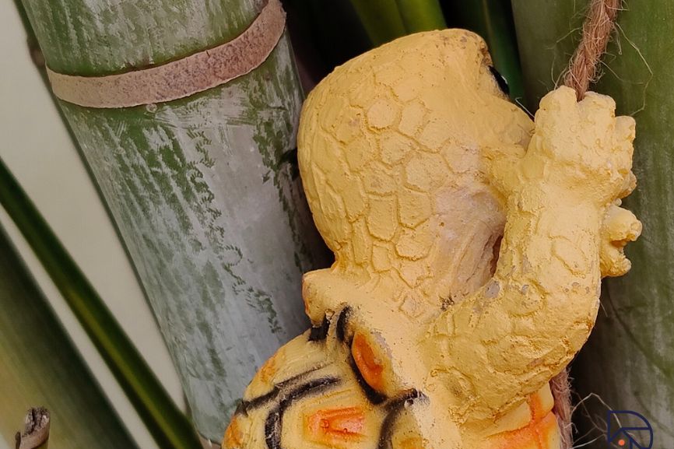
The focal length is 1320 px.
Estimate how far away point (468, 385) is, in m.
0.280
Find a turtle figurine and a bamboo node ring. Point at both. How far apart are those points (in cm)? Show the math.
Turtle figurine: pixel (438, 422), depth ≈ 28.0 cm
Bamboo node ring: pixel (178, 70), depth ≈ 29.1 cm
Difference in the image plane ≈ 9.7 cm
Depth difference = 29.1 - 28.0 = 1.1 cm
Total distance = √(difference in the image plane² + depth difference²) = √(9.7² + 1.1²) = 9.8 cm
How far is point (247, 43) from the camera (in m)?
0.297
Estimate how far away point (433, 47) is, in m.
0.295
